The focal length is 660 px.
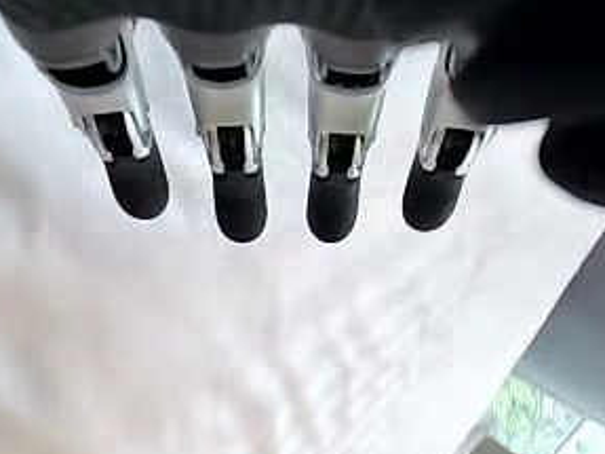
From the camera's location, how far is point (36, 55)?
0.106 metres

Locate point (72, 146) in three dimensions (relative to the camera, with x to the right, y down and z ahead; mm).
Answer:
(-75, -25, 232)

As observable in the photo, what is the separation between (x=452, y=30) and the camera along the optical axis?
0.078 meters

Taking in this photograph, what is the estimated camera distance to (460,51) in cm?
8.1

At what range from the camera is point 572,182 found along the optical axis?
0.291ft

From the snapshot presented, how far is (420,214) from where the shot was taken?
161mm

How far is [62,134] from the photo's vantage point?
0.755 ft

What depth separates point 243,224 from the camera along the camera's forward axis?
0.175m

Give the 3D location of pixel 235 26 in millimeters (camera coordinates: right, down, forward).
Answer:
(-9, -26, 97)

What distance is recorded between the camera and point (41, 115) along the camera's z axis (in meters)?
0.228

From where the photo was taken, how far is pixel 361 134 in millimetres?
150
